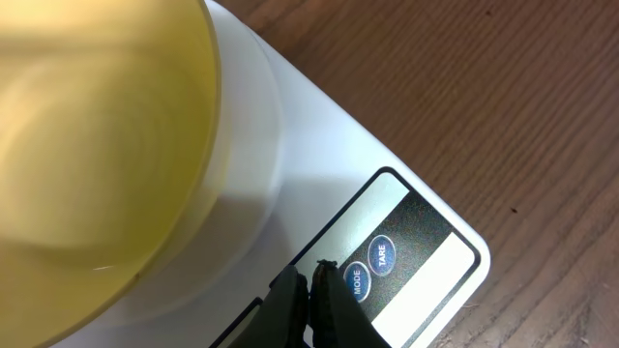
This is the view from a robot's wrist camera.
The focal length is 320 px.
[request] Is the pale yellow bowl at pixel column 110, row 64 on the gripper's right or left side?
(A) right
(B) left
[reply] B
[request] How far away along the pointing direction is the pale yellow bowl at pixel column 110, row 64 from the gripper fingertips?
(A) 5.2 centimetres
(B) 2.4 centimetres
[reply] A
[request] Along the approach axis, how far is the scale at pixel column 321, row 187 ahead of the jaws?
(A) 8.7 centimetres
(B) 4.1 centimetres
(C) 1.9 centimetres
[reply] B
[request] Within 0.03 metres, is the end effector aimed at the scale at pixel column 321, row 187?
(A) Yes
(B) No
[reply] A
